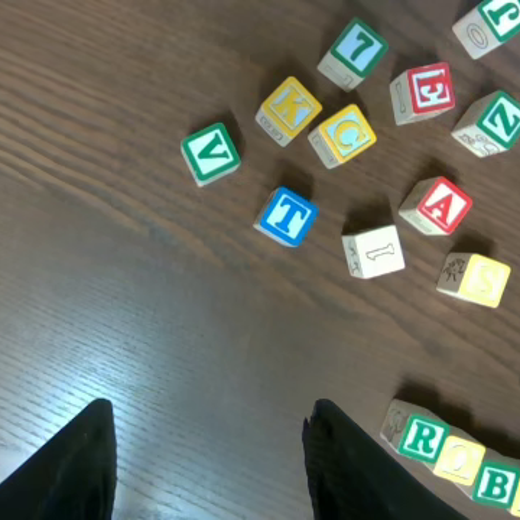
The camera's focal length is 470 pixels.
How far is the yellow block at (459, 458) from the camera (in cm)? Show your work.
Actual size ~ 3.0 cm
Opposite edges: (452, 480), (467, 439)
Size in the image = sqrt((467 - 452)**2 + (480 - 439)**2) = 44 px
Depth = focal length * actual size / size in the image = 470 * 3.0 / 44 = 32.0 cm
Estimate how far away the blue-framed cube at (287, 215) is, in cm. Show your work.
Actual size ~ 3.2 cm
Opposite edges: (274, 238), (300, 196)
Size in the image = sqrt((300 - 274)**2 + (238 - 196)**2) = 49 px
Depth = focal length * actual size / size in the image = 470 * 3.2 / 49 = 30.7 cm
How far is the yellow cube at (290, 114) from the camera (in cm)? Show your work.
Actual size ~ 2.9 cm
Opposite edges: (271, 95), (303, 127)
Size in the image = sqrt((303 - 271)**2 + (127 - 95)**2) = 45 px
Depth = focal length * actual size / size in the image = 470 * 2.9 / 45 = 30.3 cm
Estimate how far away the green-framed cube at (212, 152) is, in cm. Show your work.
Actual size ~ 3.3 cm
Opposite edges: (187, 165), (233, 143)
Size in the image = sqrt((233 - 187)**2 + (165 - 143)**2) = 51 px
Depth = focal length * actual size / size in the image = 470 * 3.3 / 51 = 30.4 cm
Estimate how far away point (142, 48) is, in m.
0.328
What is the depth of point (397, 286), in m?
0.344
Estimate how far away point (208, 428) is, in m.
0.344
